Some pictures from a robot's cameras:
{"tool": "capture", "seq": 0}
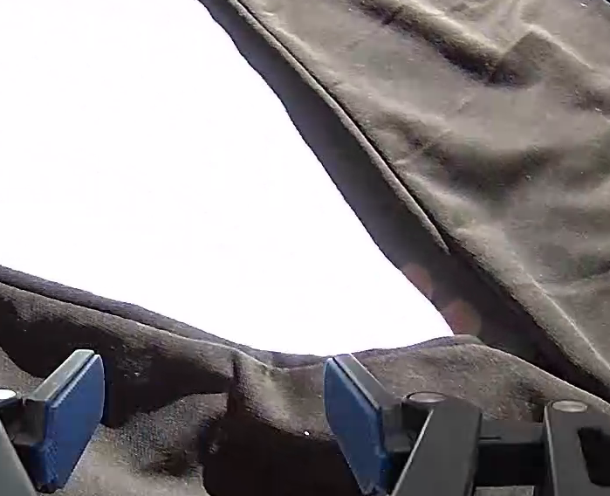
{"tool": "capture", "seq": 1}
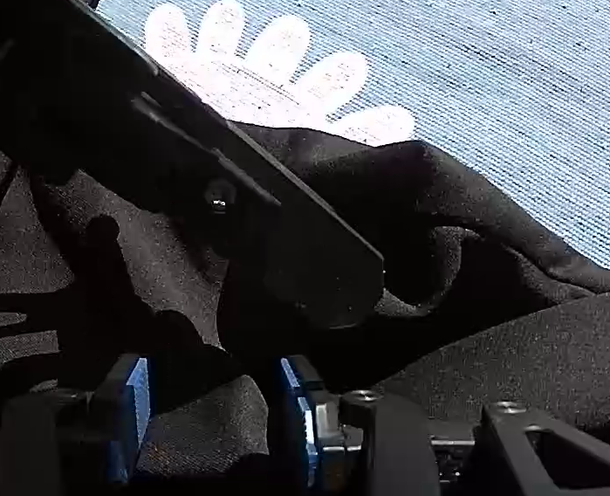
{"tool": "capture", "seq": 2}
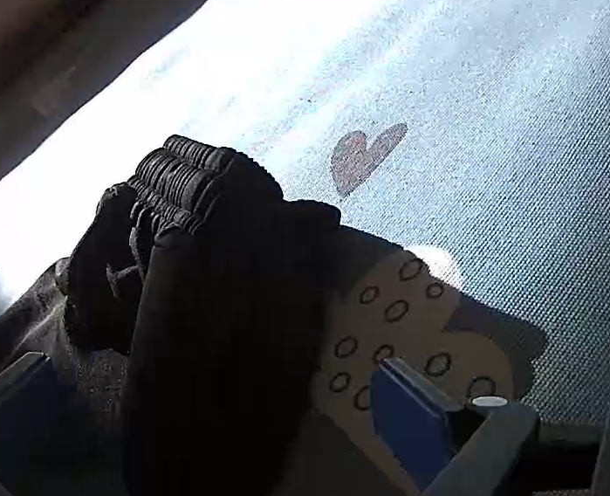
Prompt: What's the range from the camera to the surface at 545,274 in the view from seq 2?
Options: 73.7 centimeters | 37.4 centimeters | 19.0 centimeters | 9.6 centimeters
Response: 19.0 centimeters

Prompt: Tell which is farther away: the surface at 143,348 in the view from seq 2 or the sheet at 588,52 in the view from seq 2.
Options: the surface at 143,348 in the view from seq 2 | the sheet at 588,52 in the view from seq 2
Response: the sheet at 588,52 in the view from seq 2

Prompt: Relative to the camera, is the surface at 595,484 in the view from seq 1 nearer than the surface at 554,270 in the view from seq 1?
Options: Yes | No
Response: Yes

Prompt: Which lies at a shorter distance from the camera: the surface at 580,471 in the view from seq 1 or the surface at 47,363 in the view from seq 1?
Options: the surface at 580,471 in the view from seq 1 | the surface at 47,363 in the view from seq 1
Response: the surface at 580,471 in the view from seq 1

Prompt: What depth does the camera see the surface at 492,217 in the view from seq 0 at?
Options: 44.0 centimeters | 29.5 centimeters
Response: 29.5 centimeters

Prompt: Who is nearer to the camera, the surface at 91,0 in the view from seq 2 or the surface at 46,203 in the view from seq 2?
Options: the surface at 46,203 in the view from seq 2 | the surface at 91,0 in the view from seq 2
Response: the surface at 46,203 in the view from seq 2

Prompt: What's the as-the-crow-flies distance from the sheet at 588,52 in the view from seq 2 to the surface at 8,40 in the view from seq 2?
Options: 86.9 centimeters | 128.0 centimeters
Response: 86.9 centimeters

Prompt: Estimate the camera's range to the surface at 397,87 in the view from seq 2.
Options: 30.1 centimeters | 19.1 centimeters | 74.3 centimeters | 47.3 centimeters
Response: 30.1 centimeters

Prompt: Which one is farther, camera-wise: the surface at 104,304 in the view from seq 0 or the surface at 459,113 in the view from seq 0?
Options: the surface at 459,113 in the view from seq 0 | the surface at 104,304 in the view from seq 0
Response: the surface at 459,113 in the view from seq 0

